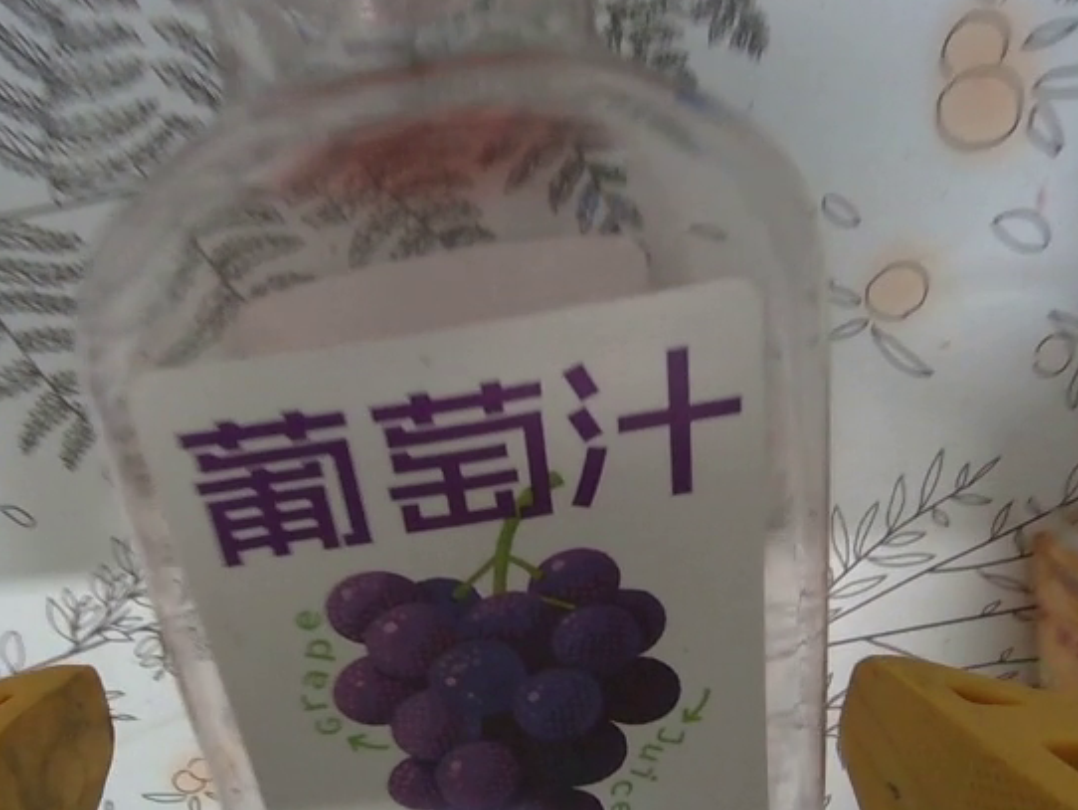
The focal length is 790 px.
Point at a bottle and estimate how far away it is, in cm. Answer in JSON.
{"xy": [438, 209], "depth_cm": 9.9}
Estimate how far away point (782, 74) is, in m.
0.096
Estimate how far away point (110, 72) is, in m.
0.093
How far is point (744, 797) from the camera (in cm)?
8.2
